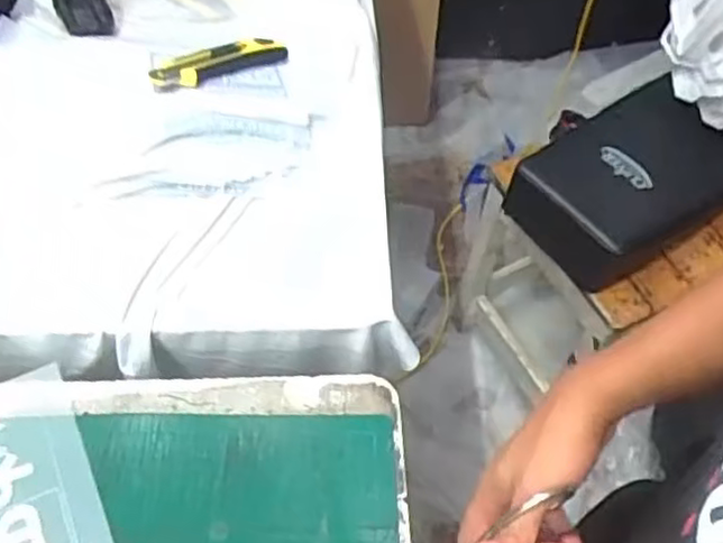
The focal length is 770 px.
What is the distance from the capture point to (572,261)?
42.87 inches

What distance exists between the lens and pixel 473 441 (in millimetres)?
1386

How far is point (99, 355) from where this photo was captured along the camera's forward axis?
0.661 m

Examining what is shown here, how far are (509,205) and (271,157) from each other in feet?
1.655

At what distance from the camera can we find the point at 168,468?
57.3cm

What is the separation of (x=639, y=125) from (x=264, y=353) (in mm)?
690

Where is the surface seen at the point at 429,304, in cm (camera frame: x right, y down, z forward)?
(14.0, 6.8, 158.6)

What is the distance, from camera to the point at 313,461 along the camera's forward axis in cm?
58.4

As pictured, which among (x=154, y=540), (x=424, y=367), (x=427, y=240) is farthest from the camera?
(x=427, y=240)

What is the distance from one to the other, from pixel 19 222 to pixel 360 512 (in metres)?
0.403

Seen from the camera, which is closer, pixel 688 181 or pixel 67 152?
pixel 67 152

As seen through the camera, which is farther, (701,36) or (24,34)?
(701,36)

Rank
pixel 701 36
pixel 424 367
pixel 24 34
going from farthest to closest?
pixel 424 367
pixel 701 36
pixel 24 34

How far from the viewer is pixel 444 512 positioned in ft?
4.286

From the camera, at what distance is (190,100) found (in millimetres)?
719

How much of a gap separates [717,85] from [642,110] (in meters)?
0.119

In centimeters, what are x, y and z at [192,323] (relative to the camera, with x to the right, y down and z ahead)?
(-14.3, 4.4, 64.9)

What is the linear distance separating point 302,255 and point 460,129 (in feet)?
4.001

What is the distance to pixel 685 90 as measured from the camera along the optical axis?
1.101 meters

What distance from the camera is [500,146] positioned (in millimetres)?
1855

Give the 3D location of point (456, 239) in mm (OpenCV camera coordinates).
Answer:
(210, -71, 1704)

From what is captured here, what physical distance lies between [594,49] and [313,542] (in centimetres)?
166.7

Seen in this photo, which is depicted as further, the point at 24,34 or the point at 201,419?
the point at 24,34
